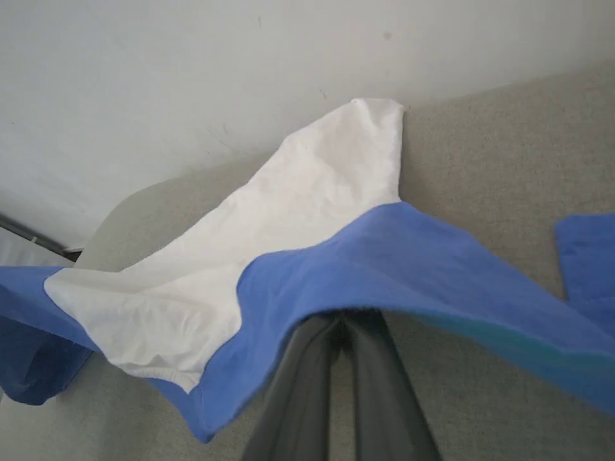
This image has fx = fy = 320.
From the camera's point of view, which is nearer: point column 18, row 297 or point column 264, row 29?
Point column 18, row 297
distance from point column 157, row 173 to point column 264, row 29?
50.0 cm
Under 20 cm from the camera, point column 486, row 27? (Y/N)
N
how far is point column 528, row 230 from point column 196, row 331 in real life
26.2 cm
